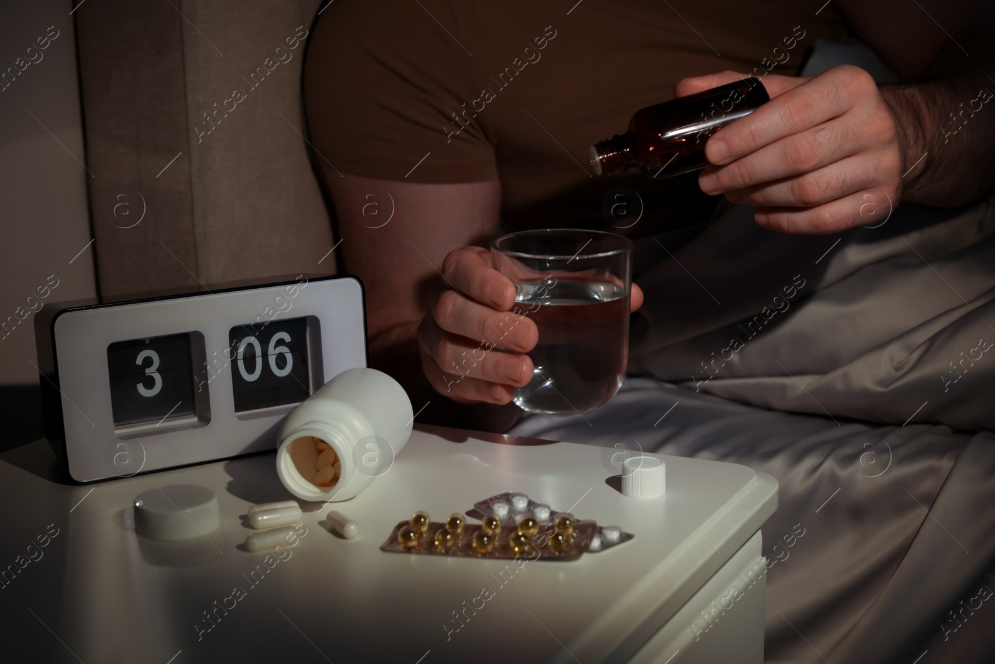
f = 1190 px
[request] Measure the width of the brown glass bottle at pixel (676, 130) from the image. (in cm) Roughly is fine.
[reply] I'd estimate 4 cm.
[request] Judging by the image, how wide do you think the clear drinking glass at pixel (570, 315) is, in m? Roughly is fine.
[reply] That'd be about 0.06 m.
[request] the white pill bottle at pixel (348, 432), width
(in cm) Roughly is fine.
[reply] Close to 5 cm.
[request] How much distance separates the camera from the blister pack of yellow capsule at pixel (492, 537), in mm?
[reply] 540 mm.
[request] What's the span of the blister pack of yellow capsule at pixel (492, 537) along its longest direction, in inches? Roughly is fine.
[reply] around 4 in
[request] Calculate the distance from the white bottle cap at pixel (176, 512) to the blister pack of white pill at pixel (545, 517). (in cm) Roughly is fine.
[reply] They're about 17 cm apart.
